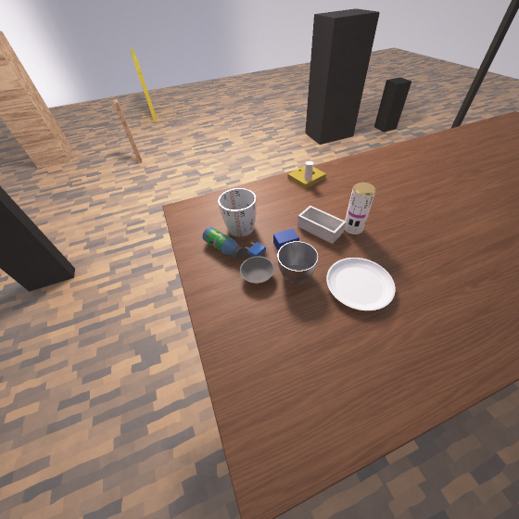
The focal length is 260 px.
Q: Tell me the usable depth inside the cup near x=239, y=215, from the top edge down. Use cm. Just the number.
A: 9.9
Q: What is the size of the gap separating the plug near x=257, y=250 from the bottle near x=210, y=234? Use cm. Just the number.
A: 1.0
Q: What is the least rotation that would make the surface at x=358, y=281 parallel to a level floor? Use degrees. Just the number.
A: 0
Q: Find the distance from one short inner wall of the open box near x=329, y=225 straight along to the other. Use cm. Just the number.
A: 10.3
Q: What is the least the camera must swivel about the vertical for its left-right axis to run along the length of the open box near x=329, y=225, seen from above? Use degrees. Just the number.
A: 42
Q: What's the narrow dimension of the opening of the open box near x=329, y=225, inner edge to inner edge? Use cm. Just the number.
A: 4.7
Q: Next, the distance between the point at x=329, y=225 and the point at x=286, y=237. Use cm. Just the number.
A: 14.8
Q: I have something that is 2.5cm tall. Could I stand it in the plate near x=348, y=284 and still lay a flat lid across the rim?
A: No
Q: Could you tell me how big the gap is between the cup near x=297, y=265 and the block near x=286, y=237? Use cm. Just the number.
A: 3.9
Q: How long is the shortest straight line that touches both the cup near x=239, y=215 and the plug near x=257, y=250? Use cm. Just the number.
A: 3.5
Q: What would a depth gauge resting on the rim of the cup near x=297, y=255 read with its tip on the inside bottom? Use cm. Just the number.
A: 6.6
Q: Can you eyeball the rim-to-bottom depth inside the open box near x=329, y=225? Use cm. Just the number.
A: 3.4
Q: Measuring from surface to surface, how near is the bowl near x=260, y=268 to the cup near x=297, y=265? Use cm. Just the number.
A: 1.3
